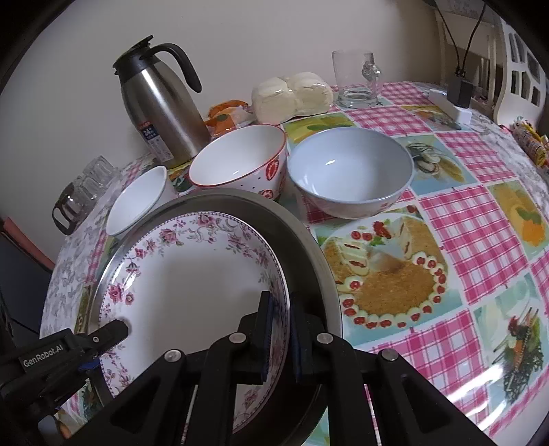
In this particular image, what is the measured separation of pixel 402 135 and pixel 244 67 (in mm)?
402

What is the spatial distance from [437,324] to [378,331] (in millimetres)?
52

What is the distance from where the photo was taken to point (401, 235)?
173 mm

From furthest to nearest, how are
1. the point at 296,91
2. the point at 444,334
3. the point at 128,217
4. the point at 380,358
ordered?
1. the point at 296,91
2. the point at 128,217
3. the point at 444,334
4. the point at 380,358

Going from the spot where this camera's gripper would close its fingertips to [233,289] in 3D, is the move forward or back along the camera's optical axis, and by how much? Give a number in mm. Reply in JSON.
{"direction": "forward", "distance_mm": 22}

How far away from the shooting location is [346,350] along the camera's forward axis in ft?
0.225

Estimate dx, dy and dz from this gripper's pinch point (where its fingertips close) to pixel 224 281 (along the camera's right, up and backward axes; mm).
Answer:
(-42, 7, -27)

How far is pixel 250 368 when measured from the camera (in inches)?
2.58

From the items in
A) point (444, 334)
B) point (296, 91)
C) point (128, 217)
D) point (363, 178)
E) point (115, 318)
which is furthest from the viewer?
point (296, 91)

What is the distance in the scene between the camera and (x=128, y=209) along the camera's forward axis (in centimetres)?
25.7

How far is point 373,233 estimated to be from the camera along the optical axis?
0.182m

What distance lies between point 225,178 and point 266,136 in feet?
0.239

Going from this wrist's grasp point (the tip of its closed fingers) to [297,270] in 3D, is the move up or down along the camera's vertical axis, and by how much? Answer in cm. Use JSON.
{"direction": "up", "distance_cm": 2.0}

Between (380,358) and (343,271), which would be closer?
(380,358)

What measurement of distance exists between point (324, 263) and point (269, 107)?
0.312 m

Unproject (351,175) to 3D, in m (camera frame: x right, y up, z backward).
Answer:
(0.077, 0.070, -0.205)

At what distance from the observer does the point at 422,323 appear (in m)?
0.128

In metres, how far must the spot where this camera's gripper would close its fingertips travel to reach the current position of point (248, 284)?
0.029

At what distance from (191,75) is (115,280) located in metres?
0.326

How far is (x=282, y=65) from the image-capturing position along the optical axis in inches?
15.17

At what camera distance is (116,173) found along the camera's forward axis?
1.561 ft

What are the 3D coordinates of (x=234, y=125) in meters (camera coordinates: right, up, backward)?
(-0.083, 0.219, -0.348)

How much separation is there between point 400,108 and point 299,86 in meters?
0.201

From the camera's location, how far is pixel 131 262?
6.65 inches

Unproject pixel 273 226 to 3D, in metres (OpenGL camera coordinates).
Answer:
(-0.003, 0.010, -0.139)

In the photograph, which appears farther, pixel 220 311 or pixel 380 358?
pixel 220 311
